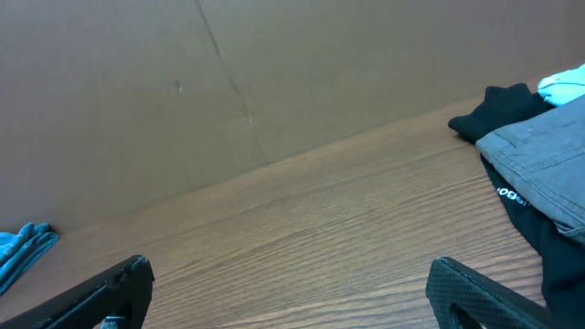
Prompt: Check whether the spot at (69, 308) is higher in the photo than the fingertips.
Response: no

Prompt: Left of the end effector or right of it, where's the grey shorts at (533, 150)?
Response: right

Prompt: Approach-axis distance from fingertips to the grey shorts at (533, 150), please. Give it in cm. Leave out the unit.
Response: 24.1

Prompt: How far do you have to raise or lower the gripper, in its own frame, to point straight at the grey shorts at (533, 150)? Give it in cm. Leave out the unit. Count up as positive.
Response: -5.4

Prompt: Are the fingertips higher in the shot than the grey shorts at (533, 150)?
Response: no

